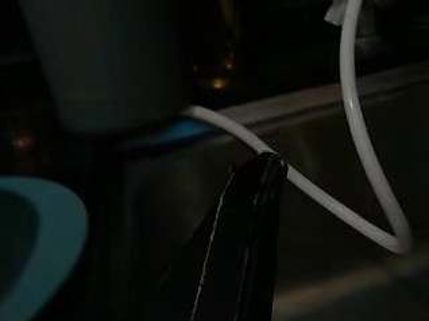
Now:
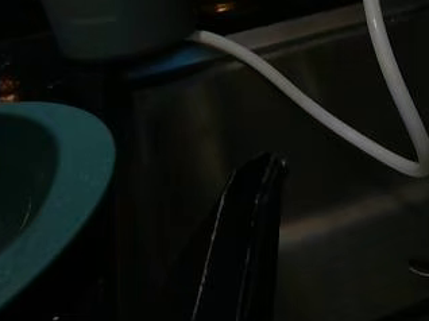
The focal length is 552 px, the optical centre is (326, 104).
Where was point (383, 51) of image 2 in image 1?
[358, 132]
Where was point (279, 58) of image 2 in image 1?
[269, 133]
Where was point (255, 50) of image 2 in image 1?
[246, 125]
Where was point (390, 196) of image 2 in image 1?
[379, 268]
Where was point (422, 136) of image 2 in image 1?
[397, 213]
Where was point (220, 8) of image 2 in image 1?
[217, 83]
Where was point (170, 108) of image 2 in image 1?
[160, 180]
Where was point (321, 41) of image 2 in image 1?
[310, 116]
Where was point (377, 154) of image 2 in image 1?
[360, 227]
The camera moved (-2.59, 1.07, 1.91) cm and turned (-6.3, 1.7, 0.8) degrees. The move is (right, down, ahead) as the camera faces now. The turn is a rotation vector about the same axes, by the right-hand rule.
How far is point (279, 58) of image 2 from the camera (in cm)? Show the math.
In image 1: (269, 133)
Lens distortion: small
Without the rotation = (269, 133) rotated by (6.3, -1.7, -0.8) degrees = (252, 73)
Parallax in x = 252 - 279 = -27 px
Pixels from centre = 252 - 326 = -74 px
Depth = (focal length * move right - pixels from centre * move ahead) / parallax = (552 * (-2.59) - (-74) * 1.91) / (-27) = (-1429.68 - (-141.34)) / (-27) = -1288.34 / (-27) = 47.7 cm
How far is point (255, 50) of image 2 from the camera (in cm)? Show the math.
In image 1: (246, 125)
Lens distortion: small
Without the rotation = (246, 125) rotated by (6.3, -1.7, -0.8) degrees = (229, 65)
Parallax in x = 229 - 255 = -26 px
Pixels from centre = 229 - 326 = -97 px
Depth = (focal length * move right - pixels from centre * move ahead) / parallax = (552 * (-2.59) - (-97) * 1.91) / (-26) = (-1429.68 - (-185.27)) / (-26) = -1244.41 / (-26) = 47.9 cm
